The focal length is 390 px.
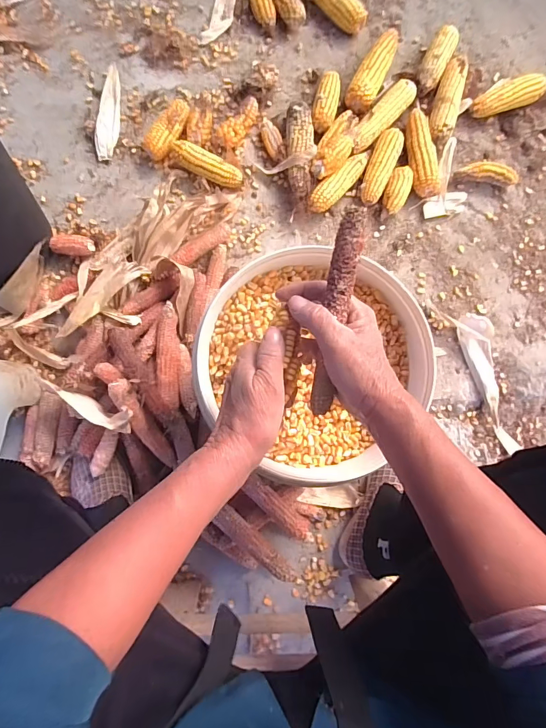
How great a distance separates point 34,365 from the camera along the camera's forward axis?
0.641 m

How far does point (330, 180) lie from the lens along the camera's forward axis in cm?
68.6

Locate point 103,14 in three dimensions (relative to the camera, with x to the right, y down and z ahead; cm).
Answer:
(-32.3, -66.5, 74.4)

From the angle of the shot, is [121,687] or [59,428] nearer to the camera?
[121,687]

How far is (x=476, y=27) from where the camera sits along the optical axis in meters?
0.818

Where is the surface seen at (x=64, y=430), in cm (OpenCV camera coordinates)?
(-32.0, 10.3, 60.1)

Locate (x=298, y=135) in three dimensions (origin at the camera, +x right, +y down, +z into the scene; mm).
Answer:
(44, -403, 688)

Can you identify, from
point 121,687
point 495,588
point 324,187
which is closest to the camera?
point 495,588

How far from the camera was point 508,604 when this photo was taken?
24.3cm

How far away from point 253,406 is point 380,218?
55.0 cm

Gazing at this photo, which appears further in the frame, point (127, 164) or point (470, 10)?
point (470, 10)

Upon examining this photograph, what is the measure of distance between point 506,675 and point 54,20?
1.121 meters

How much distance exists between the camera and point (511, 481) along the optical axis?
1.037ft

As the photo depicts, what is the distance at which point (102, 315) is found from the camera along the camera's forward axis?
0.621 m

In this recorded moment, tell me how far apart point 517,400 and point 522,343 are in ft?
0.340

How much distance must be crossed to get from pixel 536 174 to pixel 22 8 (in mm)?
1029

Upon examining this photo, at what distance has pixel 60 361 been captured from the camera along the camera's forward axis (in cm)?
61.9

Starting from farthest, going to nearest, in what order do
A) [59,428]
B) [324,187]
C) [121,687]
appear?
[324,187] → [59,428] → [121,687]

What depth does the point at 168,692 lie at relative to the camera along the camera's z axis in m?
0.314

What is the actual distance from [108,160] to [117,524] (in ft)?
2.219

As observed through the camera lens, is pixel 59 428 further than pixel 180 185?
No

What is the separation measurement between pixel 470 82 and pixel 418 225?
315 millimetres

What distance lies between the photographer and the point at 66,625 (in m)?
0.215
